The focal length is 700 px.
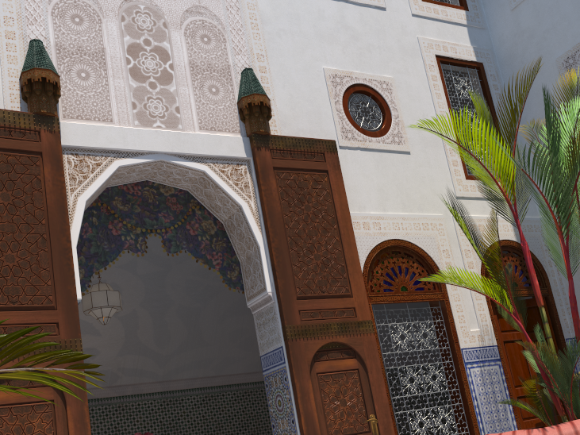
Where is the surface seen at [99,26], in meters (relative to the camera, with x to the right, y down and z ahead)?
(-1.04, -1.03, 3.88)

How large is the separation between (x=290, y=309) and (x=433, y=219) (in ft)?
4.44

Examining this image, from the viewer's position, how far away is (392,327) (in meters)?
7.03

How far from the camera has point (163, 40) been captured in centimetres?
406

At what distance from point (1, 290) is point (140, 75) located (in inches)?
58.2

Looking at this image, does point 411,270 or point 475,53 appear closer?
point 411,270

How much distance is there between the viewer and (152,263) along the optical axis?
602cm

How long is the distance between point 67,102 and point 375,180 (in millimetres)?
1919

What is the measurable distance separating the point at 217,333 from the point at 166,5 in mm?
2950

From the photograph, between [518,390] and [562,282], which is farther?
[562,282]

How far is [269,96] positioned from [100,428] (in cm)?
290

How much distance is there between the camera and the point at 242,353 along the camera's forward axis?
611 cm

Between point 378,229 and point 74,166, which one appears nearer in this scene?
point 74,166

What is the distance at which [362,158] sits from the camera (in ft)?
14.7

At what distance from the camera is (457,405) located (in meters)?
4.24

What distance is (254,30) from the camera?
442 cm

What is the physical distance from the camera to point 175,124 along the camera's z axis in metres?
3.88

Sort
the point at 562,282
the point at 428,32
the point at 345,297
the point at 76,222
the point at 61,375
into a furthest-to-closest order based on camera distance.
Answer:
1. the point at 428,32
2. the point at 562,282
3. the point at 345,297
4. the point at 76,222
5. the point at 61,375

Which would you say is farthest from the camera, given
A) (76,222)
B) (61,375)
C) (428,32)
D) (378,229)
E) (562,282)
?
(428,32)

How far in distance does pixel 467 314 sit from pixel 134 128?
92.3 inches

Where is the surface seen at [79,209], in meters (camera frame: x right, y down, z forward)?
(-1.04, -0.04, 3.42)

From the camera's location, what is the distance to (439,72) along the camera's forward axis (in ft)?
16.9

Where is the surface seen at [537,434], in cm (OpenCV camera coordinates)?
(113, 99, 314)
